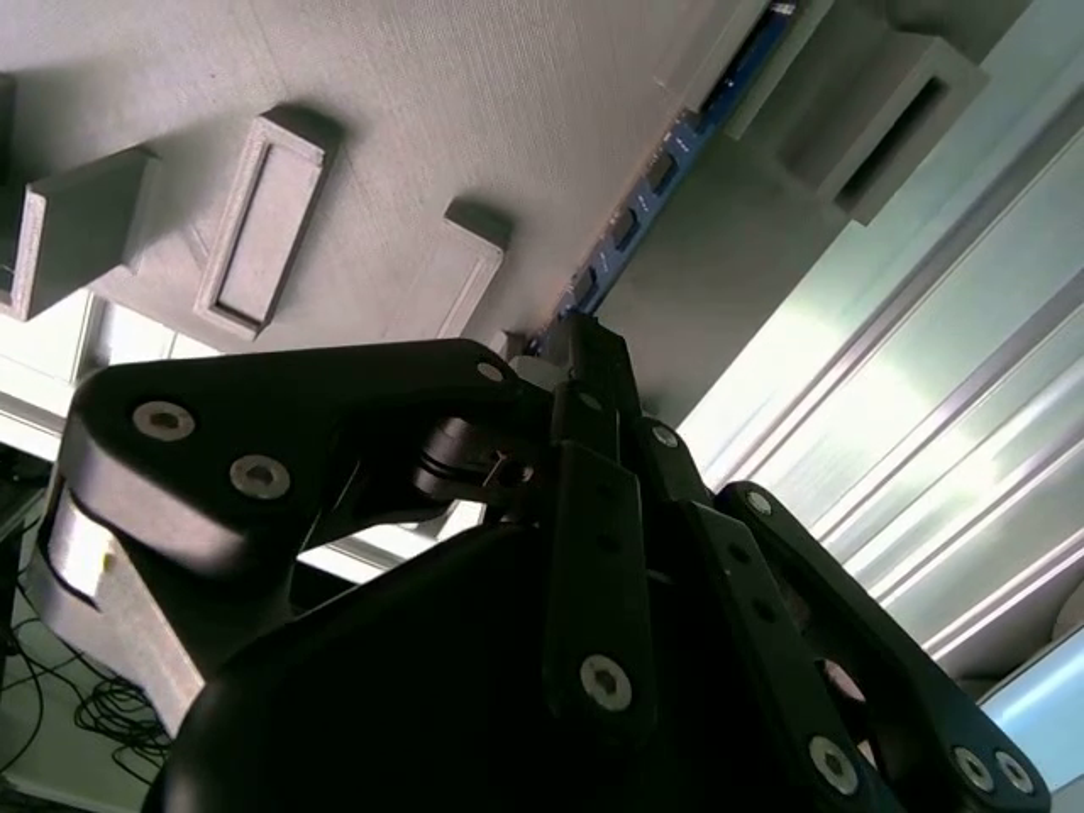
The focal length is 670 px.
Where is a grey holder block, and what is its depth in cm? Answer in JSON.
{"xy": [292, 144], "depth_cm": 15.3}
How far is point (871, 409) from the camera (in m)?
0.20
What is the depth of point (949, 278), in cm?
18.1
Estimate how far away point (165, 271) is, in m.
0.18
